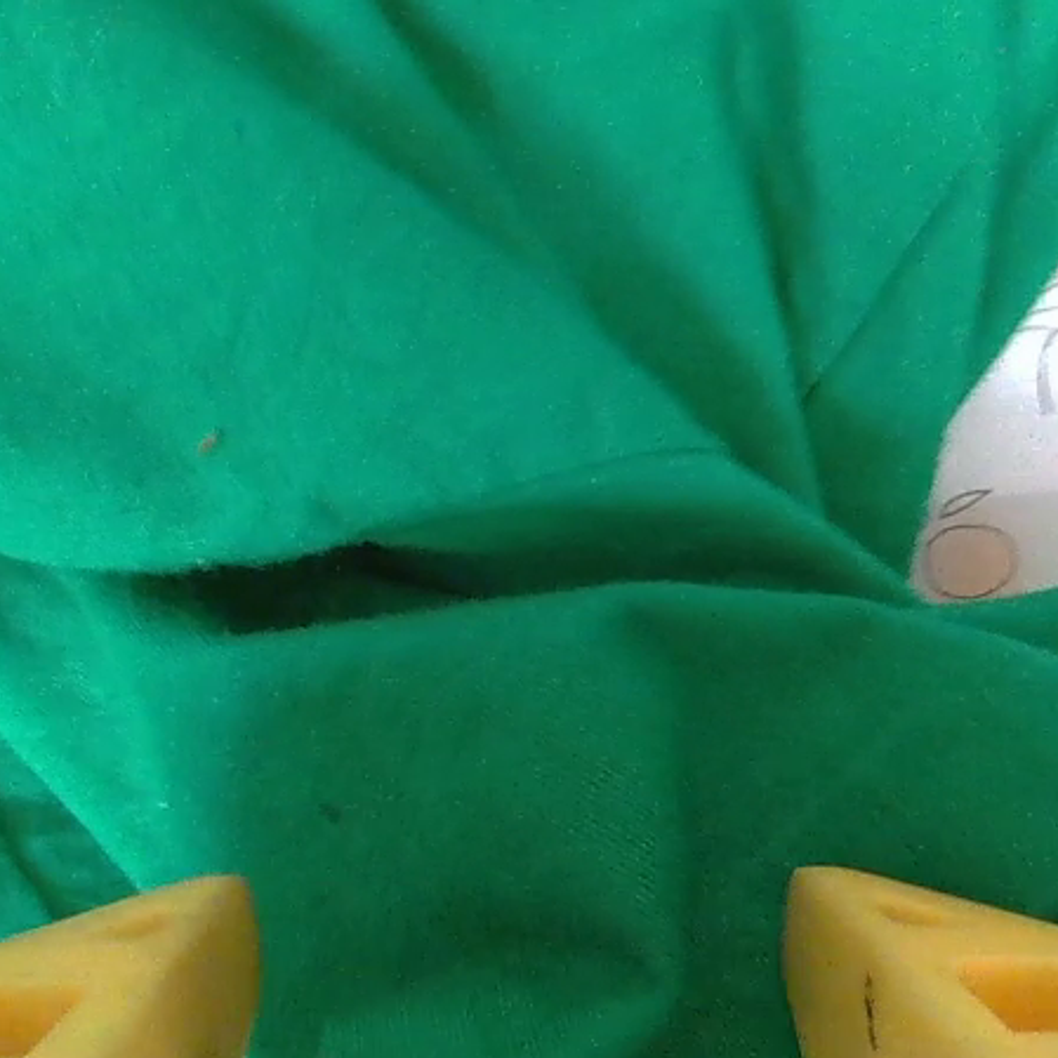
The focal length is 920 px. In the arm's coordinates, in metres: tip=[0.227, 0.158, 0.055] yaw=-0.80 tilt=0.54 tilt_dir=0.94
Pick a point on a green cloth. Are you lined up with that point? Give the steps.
Green cloth: at (345, 448)
Spot straight below the gripper: (522, 915)
Error right in the picture ≈ -0.017 m
Error up in the picture ≈ 0.049 m
Picture right, in the arm's axes = (cos(yaw), sin(yaw)) = (cos(-0.80), sin(-0.80)) = (0.697, -0.717)
Picture up, in the arm's axes = (-sin(yaw), cos(yaw)) = (0.717, 0.697)
Move = error right × picture right + error up × picture up = -0.017 × (0.697, -0.717) + 0.049 × (0.717, 0.697) = (0.023, 0.046) m
New position = tip + move = (0.227, 0.158) + (0.023, 0.046) = (0.250, 0.204) m
Length of the move = √(0.023² + 0.046²) = 0.051 m
Lined up (within 0.02 m)? 0.051 ≥ 0.02, so no
